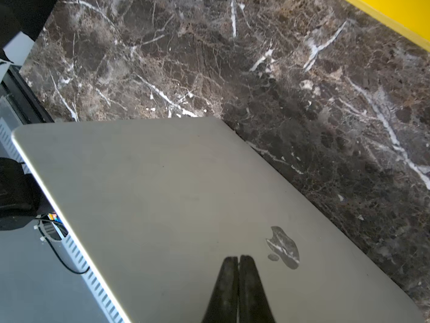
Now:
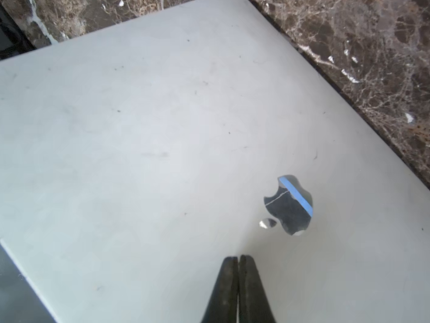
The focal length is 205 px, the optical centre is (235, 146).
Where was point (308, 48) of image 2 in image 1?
[267, 151]
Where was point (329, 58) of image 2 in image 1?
[282, 158]
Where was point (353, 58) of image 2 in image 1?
[298, 158]
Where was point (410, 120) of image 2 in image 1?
[342, 199]
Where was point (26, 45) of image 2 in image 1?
hidden
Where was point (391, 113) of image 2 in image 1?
[328, 194]
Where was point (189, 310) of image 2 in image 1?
out of view
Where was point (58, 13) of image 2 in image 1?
hidden
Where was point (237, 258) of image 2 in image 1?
on the gripper
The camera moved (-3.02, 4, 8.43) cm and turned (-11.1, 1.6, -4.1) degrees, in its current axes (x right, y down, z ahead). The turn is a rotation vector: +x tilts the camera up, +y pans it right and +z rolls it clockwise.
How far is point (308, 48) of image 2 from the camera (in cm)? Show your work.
In image 1: (267, 151)
Lens distortion: small, but non-square pixels can throw off triangulation
Depth ≈ 18.8 cm
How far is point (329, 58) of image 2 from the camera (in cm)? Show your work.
In image 1: (282, 158)
Lens distortion: small, but non-square pixels can throw off triangulation
Depth ≈ 18.5 cm
